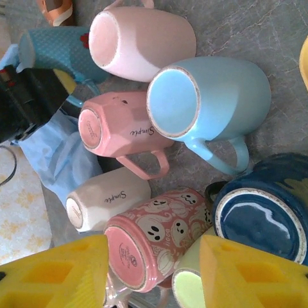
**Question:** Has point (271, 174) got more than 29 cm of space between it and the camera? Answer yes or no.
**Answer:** No

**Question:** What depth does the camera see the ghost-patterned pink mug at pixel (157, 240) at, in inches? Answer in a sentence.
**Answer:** The distance from the camera to the ghost-patterned pink mug at pixel (157, 240) is 10.0 in.

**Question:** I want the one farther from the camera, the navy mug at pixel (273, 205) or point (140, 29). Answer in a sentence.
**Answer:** Comparing the navy mug at pixel (273, 205) with point (140, 29), the object at greater depth is point (140, 29).

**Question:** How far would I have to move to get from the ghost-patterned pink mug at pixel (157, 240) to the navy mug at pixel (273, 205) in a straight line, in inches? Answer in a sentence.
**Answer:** A straight line from the ghost-patterned pink mug at pixel (157, 240) to the navy mug at pixel (273, 205) would be 4.8 in long.

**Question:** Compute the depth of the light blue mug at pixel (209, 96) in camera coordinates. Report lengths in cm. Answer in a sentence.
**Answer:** The distance from the camera to the light blue mug at pixel (209, 96) is 18.6 cm.

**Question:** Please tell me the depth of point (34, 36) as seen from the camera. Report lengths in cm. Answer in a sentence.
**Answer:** The range from the camera to point (34, 36) is 30.9 cm.

